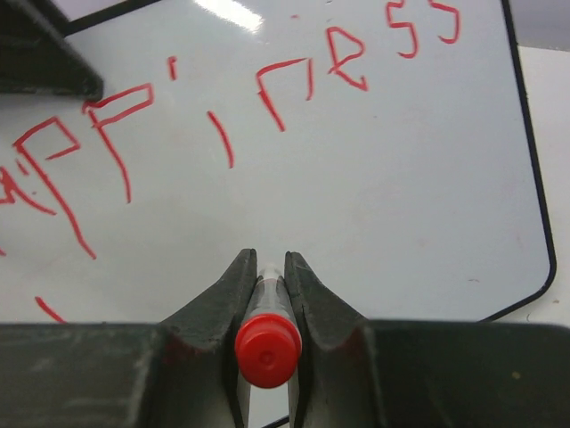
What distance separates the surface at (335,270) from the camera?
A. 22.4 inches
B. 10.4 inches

B.

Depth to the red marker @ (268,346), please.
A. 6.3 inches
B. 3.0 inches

B.

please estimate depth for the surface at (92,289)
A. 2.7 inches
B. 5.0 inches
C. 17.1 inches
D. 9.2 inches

D.

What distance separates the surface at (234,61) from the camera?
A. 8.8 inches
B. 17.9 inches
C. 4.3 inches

A.

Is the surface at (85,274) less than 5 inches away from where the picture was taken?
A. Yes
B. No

B.

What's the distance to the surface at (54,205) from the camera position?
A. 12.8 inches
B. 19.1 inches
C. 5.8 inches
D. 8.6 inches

D.

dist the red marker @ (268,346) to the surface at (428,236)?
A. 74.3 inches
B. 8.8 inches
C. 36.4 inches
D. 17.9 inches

B.

